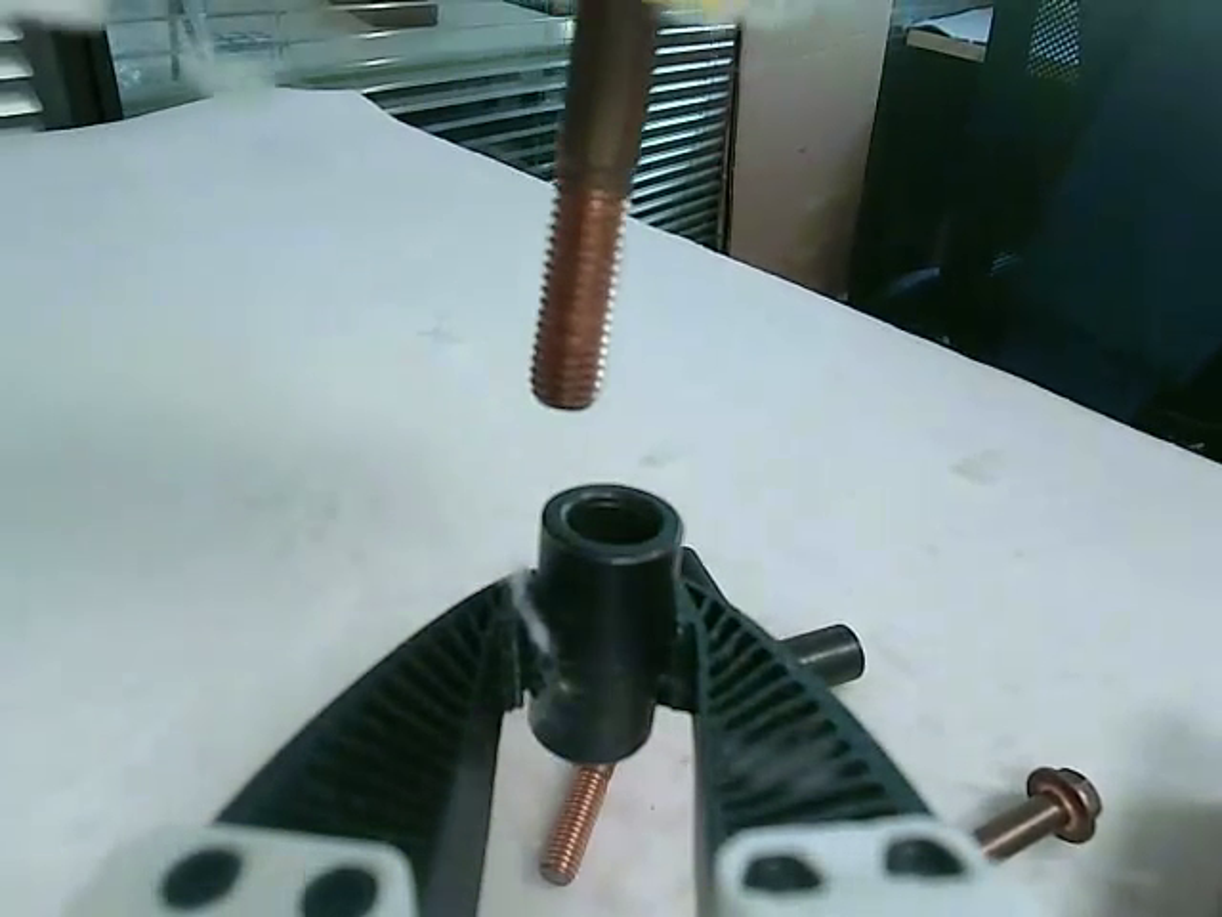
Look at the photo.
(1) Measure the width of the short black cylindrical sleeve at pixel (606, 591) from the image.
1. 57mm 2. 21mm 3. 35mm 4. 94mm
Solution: 2
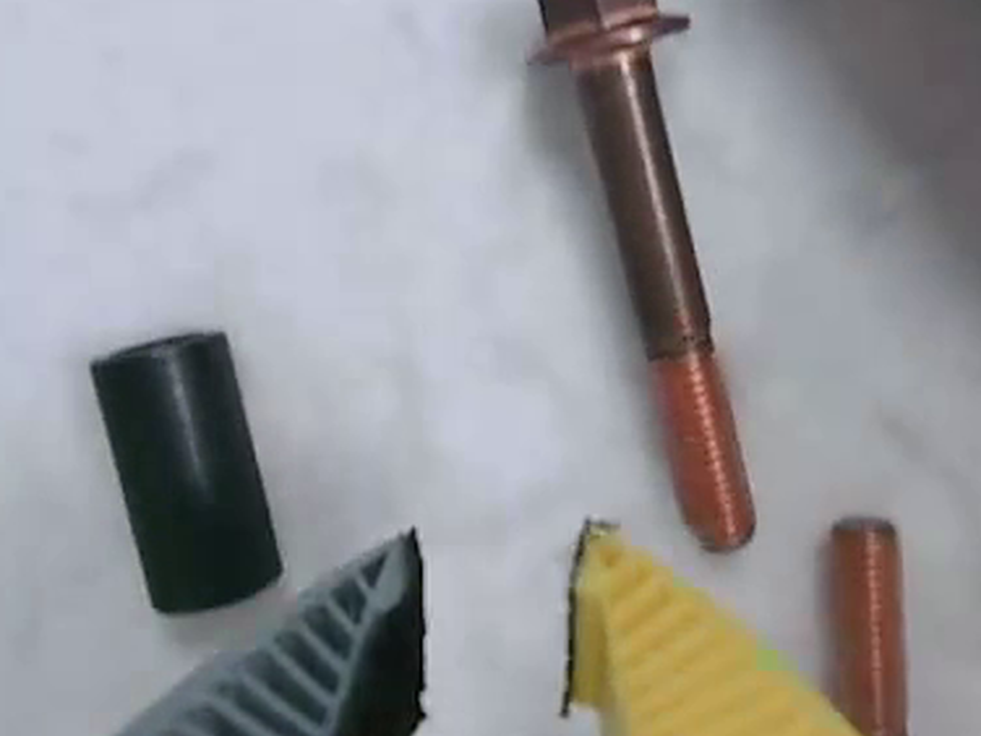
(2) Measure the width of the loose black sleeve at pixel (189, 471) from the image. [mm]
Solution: 18mm
